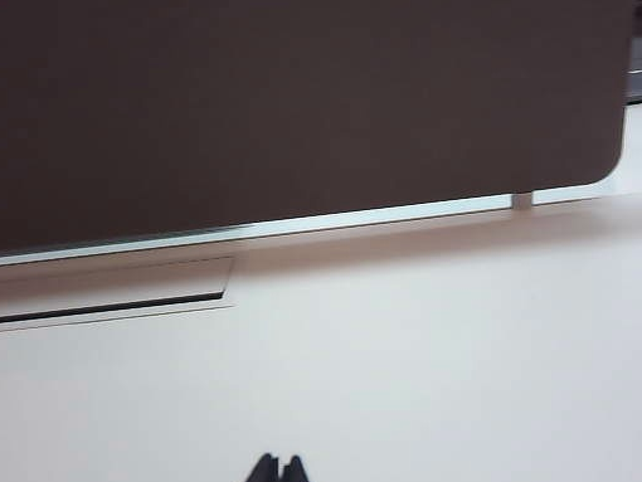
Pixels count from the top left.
The spot at pixel (416, 478) is how far from the camera? Roughly is fine. Tell me briefly. -> From where the picture was taken, the spot at pixel (416, 478) is about 0.31 m away.
Camera distance of the spot at pixel (233, 365)? Roughly is fine. Tell me briefly. -> The camera sees the spot at pixel (233, 365) at a depth of 0.43 m.
Give me the direct distance from the spot at pixel (62, 439) to the spot at pixel (227, 53). Roughly is fine. Tell me briefly. -> The distance from the spot at pixel (62, 439) to the spot at pixel (227, 53) is 0.36 m.
depth from camera for the spot at pixel (37, 263)
Roughly is fine. Tell me briefly. -> The camera is separated from the spot at pixel (37, 263) by 0.66 m.
